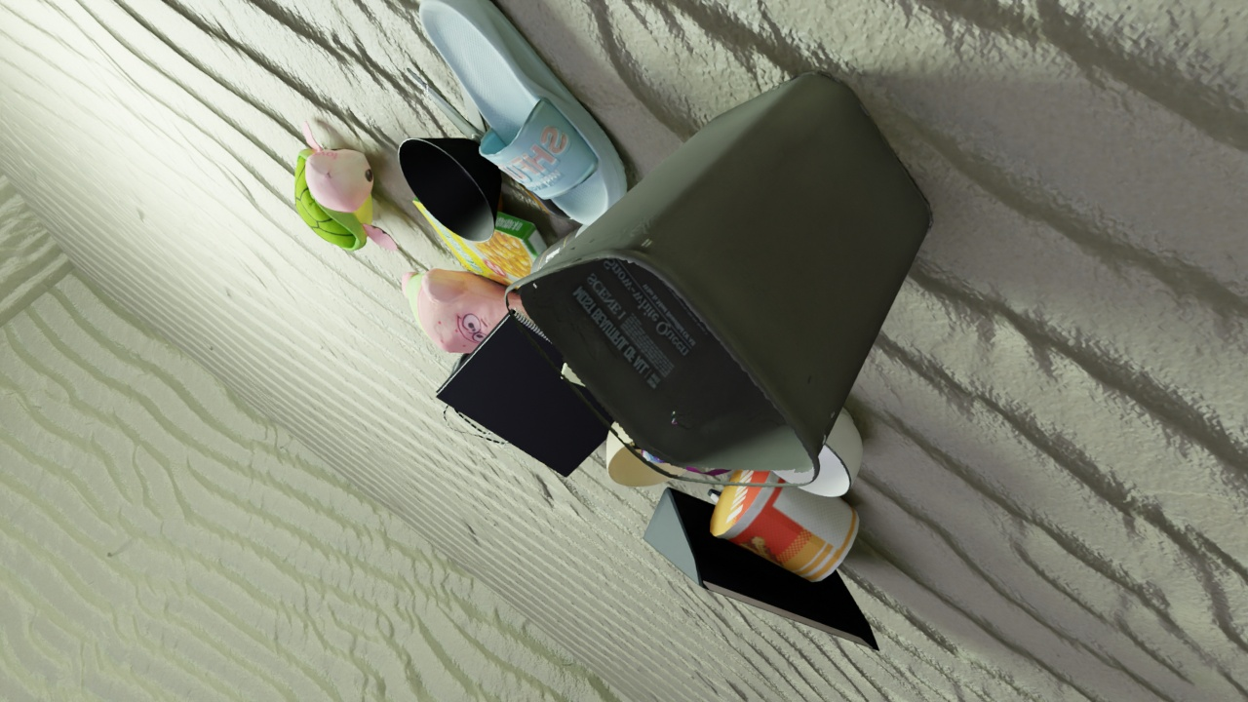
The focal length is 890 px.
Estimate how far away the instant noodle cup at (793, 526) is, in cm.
98.6
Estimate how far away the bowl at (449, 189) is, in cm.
89.1
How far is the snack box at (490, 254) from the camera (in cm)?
100.8
